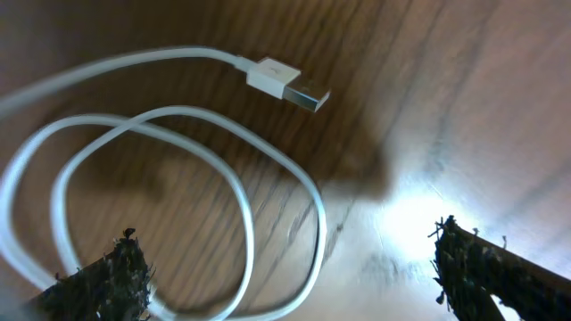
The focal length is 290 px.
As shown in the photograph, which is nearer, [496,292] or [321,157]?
[496,292]

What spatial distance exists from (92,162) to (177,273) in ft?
0.201

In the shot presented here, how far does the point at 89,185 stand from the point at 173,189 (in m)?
0.036

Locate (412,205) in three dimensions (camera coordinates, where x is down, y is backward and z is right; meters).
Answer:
(0.019, -0.120, 0.054)

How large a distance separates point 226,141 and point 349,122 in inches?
1.92

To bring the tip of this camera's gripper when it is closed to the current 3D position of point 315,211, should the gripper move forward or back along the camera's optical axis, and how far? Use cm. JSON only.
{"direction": "forward", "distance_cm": 2.8}

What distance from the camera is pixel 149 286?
13.6 centimetres

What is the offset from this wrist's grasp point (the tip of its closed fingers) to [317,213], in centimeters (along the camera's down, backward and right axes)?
(-1.2, -2.8, 1.5)

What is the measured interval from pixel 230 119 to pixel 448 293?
0.303 feet

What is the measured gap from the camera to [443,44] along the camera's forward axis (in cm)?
10.4

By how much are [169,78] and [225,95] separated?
0.022 metres

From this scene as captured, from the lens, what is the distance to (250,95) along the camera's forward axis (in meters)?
0.111

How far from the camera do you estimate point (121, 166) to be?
12.0 cm

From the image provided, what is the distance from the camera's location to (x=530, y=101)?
0.354 feet

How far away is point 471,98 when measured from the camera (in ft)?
0.356

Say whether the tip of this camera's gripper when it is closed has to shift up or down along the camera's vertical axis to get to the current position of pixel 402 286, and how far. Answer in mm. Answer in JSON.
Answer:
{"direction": "down", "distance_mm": 23}

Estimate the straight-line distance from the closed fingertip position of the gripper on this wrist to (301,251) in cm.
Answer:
3.4

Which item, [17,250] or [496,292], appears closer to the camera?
[496,292]

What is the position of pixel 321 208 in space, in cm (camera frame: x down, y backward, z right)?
(2.1, -12.2, 1.6)

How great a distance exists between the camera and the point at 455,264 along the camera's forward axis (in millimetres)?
80

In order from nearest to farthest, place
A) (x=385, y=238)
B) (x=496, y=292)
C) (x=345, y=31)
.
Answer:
(x=496, y=292)
(x=345, y=31)
(x=385, y=238)

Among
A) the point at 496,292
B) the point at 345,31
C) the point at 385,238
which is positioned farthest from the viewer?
the point at 385,238

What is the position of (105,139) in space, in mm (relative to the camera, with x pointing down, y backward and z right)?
(-8, -117, -72)

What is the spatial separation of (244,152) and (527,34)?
0.112 metres

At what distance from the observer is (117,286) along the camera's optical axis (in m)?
0.083

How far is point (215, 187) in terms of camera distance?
121mm
